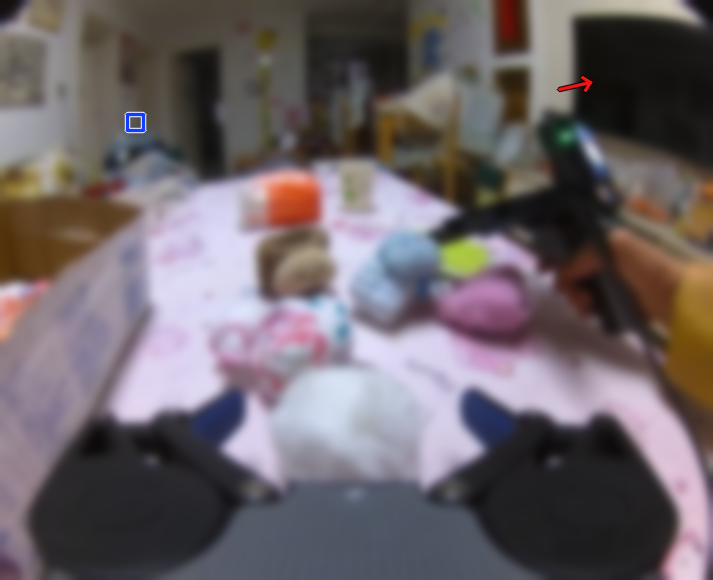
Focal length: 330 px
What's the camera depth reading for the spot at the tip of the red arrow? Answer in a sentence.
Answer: In this image, the depth of the spot at the tip of the red arrow is roughly 96.1 cm.
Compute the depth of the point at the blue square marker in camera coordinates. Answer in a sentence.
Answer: Seen from the camera, the point at the blue square marker lies at a depth of 213.0 cm.
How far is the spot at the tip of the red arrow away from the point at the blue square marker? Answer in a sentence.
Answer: The real-world distance between the spot at the tip of the red arrow and the point at the blue square marker is approximately 331.4 cm.
